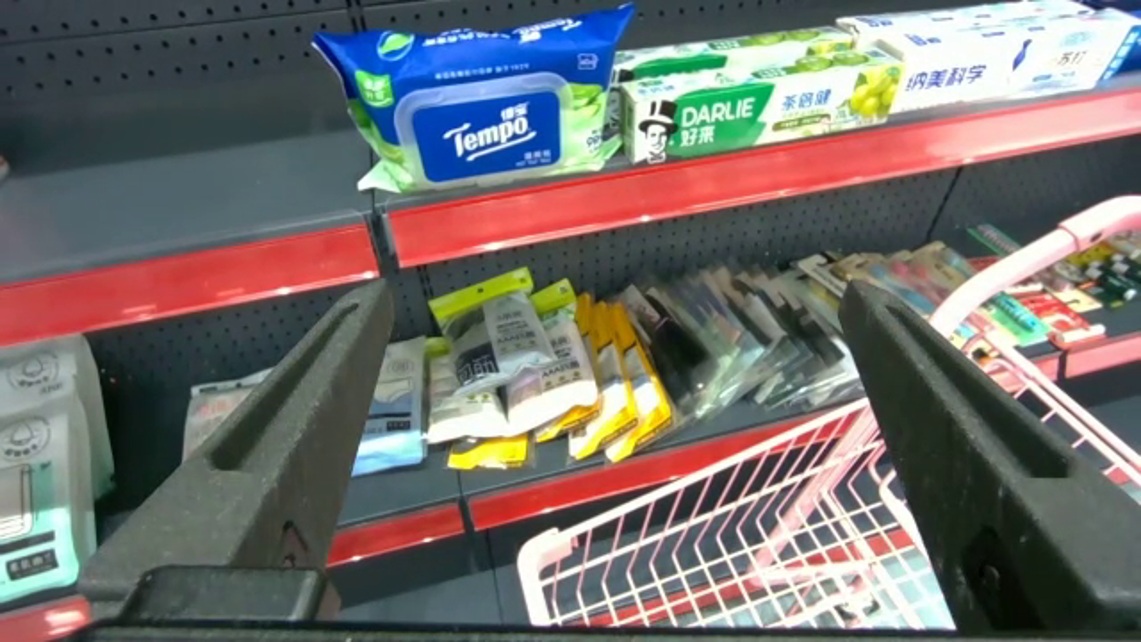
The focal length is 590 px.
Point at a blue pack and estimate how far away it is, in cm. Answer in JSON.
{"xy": [476, 104], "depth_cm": 37.0}
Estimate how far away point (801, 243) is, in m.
0.981
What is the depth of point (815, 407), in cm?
76.5
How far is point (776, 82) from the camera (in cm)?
43.2
